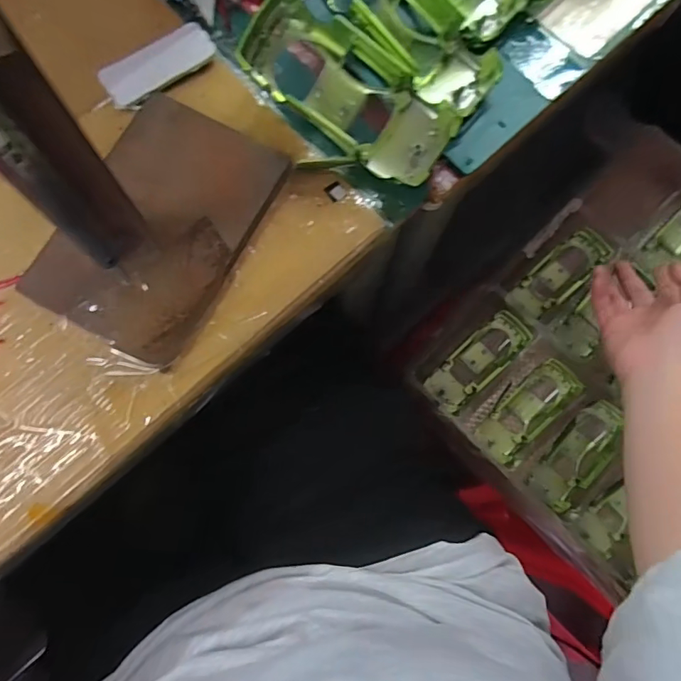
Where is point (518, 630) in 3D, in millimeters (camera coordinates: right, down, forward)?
(139, 229, 358)

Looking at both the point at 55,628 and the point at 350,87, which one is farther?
the point at 55,628

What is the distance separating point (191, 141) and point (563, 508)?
0.521 meters

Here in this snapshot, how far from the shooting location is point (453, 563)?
1.223ft

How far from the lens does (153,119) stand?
0.302m

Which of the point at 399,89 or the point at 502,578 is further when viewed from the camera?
the point at 502,578

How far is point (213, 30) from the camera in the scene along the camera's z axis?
331mm

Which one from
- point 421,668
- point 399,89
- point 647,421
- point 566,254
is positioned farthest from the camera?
point 566,254

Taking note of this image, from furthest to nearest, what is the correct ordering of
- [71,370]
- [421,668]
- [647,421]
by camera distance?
[647,421], [71,370], [421,668]

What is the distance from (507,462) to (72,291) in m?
0.479

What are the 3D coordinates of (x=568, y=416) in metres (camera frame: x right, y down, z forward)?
(0.262, 0.091, 0.556)

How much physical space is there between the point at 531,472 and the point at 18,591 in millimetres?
522

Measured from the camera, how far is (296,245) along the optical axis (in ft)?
0.961

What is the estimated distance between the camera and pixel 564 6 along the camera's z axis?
0.355 m

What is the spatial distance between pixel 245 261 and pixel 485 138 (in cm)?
17.6

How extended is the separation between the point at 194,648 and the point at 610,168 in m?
0.748

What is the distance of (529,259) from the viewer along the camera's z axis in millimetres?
602

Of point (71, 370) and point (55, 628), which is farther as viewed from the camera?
point (55, 628)

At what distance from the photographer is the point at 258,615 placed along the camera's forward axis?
330mm

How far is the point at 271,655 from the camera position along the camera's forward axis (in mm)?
294

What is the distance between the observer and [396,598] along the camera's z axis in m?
0.340

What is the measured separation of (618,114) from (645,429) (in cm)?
76.8

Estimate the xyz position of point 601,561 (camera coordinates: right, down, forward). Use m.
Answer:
(0.278, 0.239, 0.499)
